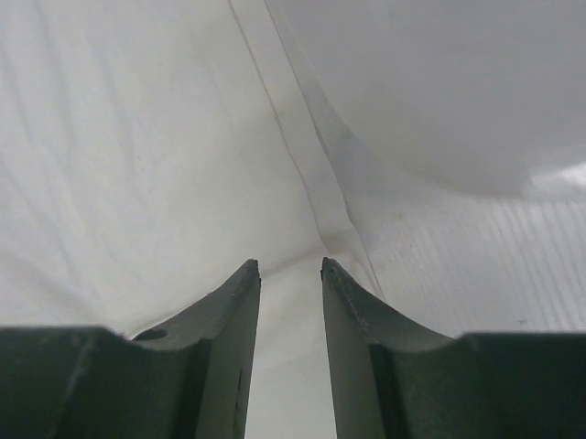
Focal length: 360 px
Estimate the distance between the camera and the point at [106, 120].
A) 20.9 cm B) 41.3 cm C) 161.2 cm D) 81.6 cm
A
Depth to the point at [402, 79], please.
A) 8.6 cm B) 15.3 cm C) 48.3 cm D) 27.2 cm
B
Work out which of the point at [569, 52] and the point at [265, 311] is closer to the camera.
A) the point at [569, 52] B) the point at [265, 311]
A
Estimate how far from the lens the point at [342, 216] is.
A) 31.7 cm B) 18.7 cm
B
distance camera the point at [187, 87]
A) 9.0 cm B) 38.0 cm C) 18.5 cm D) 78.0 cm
C
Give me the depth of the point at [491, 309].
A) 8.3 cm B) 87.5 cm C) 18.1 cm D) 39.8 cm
C
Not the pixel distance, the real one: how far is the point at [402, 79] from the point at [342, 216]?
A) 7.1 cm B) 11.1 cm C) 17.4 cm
A
